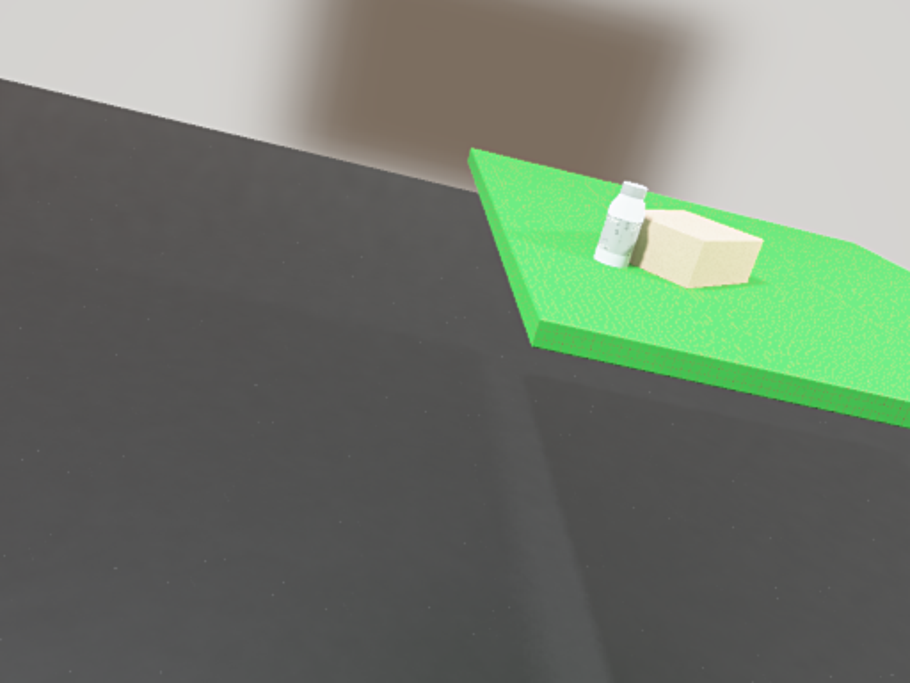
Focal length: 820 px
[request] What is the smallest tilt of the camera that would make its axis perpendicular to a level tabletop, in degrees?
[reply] 70
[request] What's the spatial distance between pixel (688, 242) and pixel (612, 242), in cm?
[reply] 9.0
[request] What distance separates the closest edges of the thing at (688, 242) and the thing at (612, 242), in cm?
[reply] 0.8
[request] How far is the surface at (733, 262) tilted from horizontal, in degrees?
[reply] 90
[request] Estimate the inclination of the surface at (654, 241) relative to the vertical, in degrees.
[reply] 0
